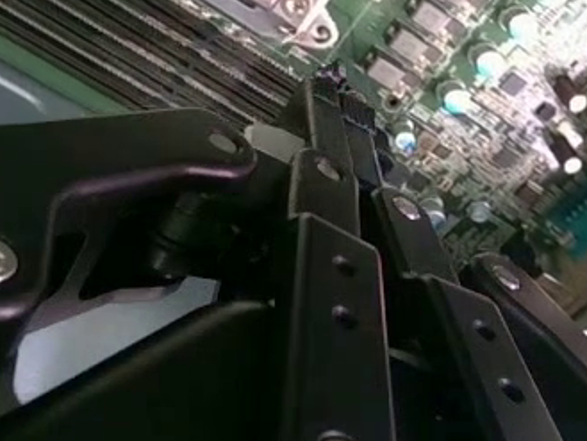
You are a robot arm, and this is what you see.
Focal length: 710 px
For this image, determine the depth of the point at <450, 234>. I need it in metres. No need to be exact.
0.25m
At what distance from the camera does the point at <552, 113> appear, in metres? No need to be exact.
0.22m
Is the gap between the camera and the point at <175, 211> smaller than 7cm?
nope
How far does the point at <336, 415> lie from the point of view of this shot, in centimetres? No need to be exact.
7cm
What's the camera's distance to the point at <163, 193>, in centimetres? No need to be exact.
10cm
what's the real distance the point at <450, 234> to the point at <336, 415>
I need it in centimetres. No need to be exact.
19cm
